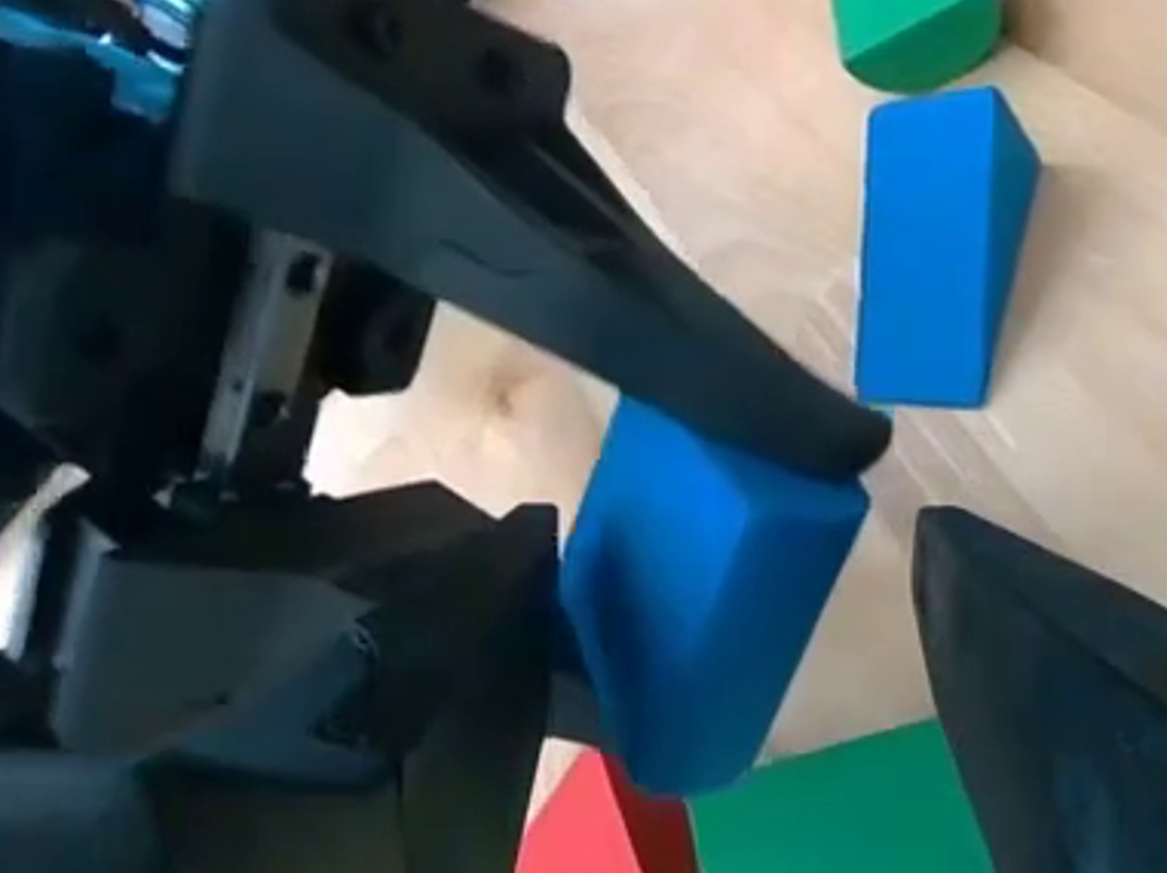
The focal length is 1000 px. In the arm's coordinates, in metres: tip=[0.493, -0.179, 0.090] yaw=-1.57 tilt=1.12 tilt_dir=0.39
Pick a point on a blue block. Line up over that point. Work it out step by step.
Blue block: at (706, 601)
Where the gripper would land: (748, 557)
Error right in the picture ~ 0.003 m
Error up in the picture ~ -0.010 m
Picture right, in the arm's axes = (cos(yaw), sin(yaw)) = (cos(-1.57), sin(-1.57)) = (0.001, -1.000)
Picture up, in the arm's axes = (-sin(yaw), cos(yaw)) = (1.000, 0.001)
Move = error right * picture right + error up * picture up = 0.003 * (0.001, -1.000) + (-0.010) * (1.000, 0.001) = (-0.010, -0.003) m
New position = tip + move = (0.493, -0.179) + (-0.010, -0.003) = (0.483, -0.182) m
Length of the move = sqrt((-0.010)**2 + (-0.003)**2) = 0.010 m
Lined up to begin with (within 0.02 m)? 0.010 < 0.02, so yes
